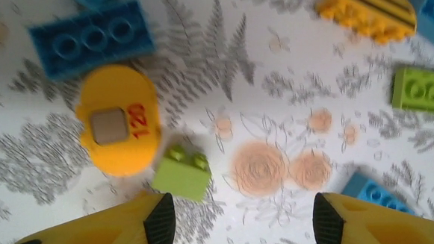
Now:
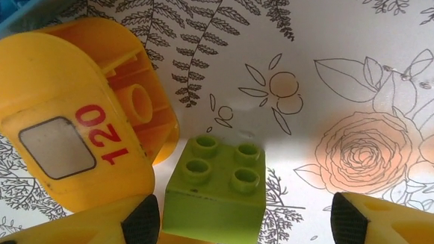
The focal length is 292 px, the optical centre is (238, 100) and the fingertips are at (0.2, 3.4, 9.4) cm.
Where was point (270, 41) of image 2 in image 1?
[220, 100]
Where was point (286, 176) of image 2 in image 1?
[217, 180]
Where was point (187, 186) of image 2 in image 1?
[172, 158]
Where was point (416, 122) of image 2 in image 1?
[286, 153]
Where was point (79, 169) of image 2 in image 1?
[116, 140]
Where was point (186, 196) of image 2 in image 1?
[172, 163]
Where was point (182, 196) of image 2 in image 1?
[170, 161]
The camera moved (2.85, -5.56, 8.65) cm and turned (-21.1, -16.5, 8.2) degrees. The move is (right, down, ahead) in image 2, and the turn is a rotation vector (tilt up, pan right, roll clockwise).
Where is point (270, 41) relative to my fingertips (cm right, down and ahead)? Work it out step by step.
In image 1: (220, 100)
Lens distortion: small
Without the rotation = (220, 100) rotated by (21.1, 16.5, -8.2) degrees = (300, -18)
Parallax in y = -18 − 41 = -59 px
Pixels from centre = -18 − 100 = -118 px
Depth = (focal length × move down − pixels from centre × move ahead) ÷ parallax = (292 × (-5.56) − (-118) × 8.65) ÷ (-59) = (-1623.52 − (-1020.7)) ÷ (-59) = -602.82 ÷ (-59) = 10.2 cm
Right of the camera = (x − centre x) × depth ÷ focal length = (270 − 238) × 10.2 ÷ 292 = 1.1 cm
Down from the camera = (y − centre y) × depth ÷ focal length = (41 − 100) × 10.2 ÷ 292 = -2.1 cm
Offset = (right, down, depth) − fingertips = (1.1, -2.1, 10.2) − (0.2, 3.4, 9.4) = (0.9, -5.5, 0.8) cm
If I closed now, would that point be between the fingertips? no
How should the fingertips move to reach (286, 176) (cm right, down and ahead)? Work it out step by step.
In image 1: (217, 180)
Lens distortion: small
Without the rotation = (217, 180) rotated by (21.1, 16.5, -8.2) degrees = (306, 67)
Parallax in y = 67 − 176 = -109 px
Pixels from centre = 67 − 100 = -33 px
Depth = (focal length × move down − pixels from centre × move ahead) ÷ parallax = (292 × (-5.56) − (-33) × 8.65) ÷ (-109) = (-1623.52 − (-285.45)) ÷ (-109) = -1338.07 ÷ (-109) = 12.3 cm
Right of the camera = (x − centre x) × depth ÷ focal length = (286 − 238) × 12.3 ÷ 292 = 2.0 cm
Down from the camera = (y − centre y) × depth ÷ focal length = (176 − 100) × 12.3 ÷ 292 = 3.2 cm
Offset = (right, down, depth) − fingertips = (2.0, 3.2, 12.3) − (0.2, 3.4, 9.4) = (1.8, -0.2, 2.9) cm
If I closed now, would that point be between the fingertips? no
